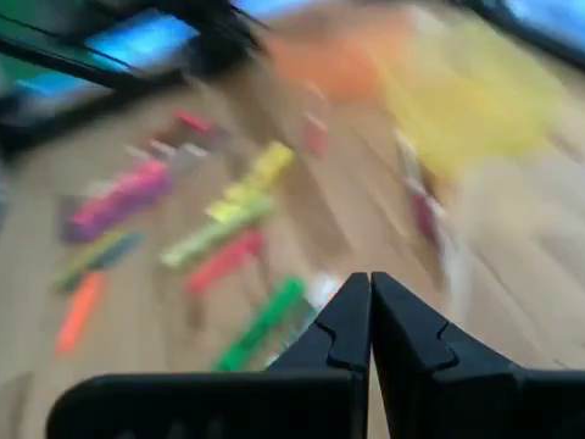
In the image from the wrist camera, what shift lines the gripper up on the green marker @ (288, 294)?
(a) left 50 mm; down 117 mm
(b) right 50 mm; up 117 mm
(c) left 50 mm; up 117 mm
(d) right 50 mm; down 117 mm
(a)
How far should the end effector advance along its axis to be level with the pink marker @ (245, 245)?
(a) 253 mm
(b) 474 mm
(a)
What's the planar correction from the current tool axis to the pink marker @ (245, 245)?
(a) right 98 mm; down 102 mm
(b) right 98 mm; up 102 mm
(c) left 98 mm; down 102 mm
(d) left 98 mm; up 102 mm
(c)
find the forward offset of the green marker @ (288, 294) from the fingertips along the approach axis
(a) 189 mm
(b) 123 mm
(a)
